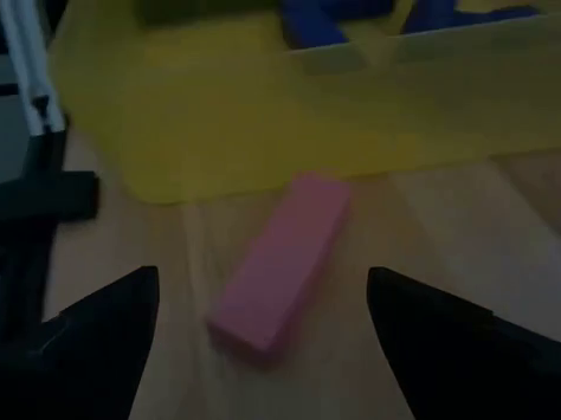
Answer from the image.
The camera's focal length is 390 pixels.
[request] If the gripper travels 56 mm the way it's pointing, do its fingertips pass the point level with the stray small flat pink block @ column 279, row 260? (yes/no)
[reply] Yes.
[request] Down or up: in the picture, where is the stray small flat pink block @ column 279, row 260 compared with the translucent yellow tray @ column 322, row 107?
[reply] Down.
[request] Is the translucent yellow tray @ column 322, row 107 located right or left of the gripper in the camera view?
[reply] Right.
[request] do the fingertips overshoot the translucent yellow tray @ column 322, row 107 when the gripper goes 30 mm forward? (yes/no)
[reply] No.
